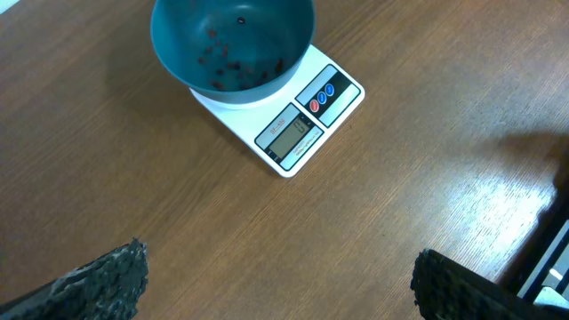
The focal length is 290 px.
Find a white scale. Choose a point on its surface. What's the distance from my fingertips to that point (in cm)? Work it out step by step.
Where the fingertips would meet: pixel (282, 262), depth ~ 9.5 cm
White scale: pixel (285, 124), depth ~ 35.0 cm
Ahead = object depth - fingertip depth = 35.0 - 9.5 = 25.5 cm
Right of the fingertips ~ 0.2 cm
Down from the fingertips ~ -7.8 cm
Straight-line distance = sqrt(ahead**2 + right**2 + down**2) = sqrt(25.5**2 + 0.2**2 + (-7.8)**2) = 26.7 cm
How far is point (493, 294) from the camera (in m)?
0.07
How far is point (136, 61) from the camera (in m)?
0.40
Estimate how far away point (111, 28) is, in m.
0.42
